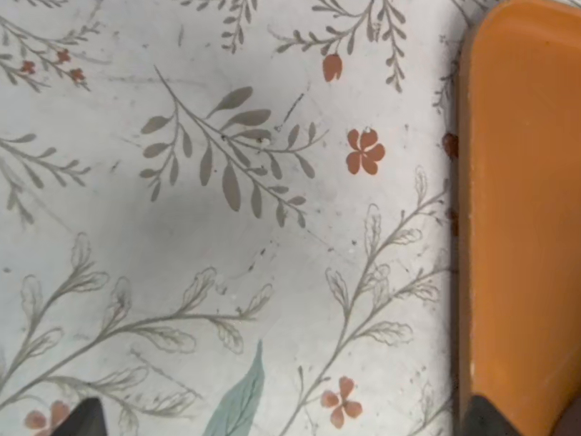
- Point x=546, y=309 further away than point x=195, y=242? Answer yes or no.
- Yes.
- Estimate depth: point x=140, y=48. Tell me briefly.
- Roughly 14.9 cm from the viewpoint.
- Report the depth difference of point x=577, y=45 with respect to point x=148, y=294. Tell me briefly.
- Estimated 6.4 cm.
- What's the z-distance of point x=465, y=72 from the camera? Tell me briefly.
- The camera is 18.6 cm from point x=465, y=72.
- Estimate the camera's range to point x=329, y=74. Tell me briefly.
- The camera is 17.1 cm from point x=329, y=74.
